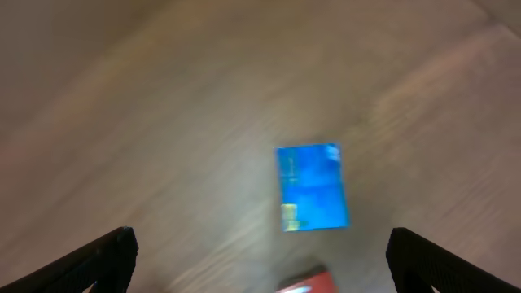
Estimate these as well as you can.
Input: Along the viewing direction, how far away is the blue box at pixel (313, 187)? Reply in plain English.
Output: Maybe 35.3 cm.
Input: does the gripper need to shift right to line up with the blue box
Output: yes
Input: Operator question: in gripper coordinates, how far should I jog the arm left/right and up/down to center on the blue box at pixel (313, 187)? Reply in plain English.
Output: Go 7.2 cm to the right and 12.7 cm down.
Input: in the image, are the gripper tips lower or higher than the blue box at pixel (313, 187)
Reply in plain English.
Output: The gripper tips are lower in the image.
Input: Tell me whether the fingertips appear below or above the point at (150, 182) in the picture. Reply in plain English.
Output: In the picture, the fingertips are below the point at (150, 182).
